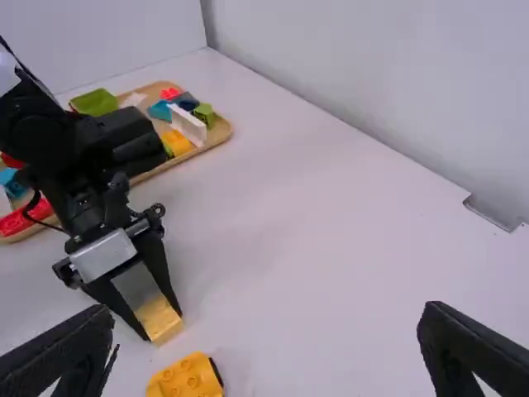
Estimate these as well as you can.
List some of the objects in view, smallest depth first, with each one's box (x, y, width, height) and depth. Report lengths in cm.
1. red toy block: [0, 198, 54, 39]; 41.4 cm
2. white toy block: [0, 186, 12, 32]; 43.1 cm
3. blue toy block: [0, 168, 27, 30]; 45.6 cm
4. white toy block: [168, 104, 39, 43]; 53.1 cm
5. green toy block: [193, 103, 22, 26]; 55.5 cm
6. wooden tray: [0, 81, 233, 163]; 56.4 cm
7. blue toy block: [170, 92, 29, 20]; 57.9 cm
8. red toy block: [160, 88, 20, 13]; 62.6 cm

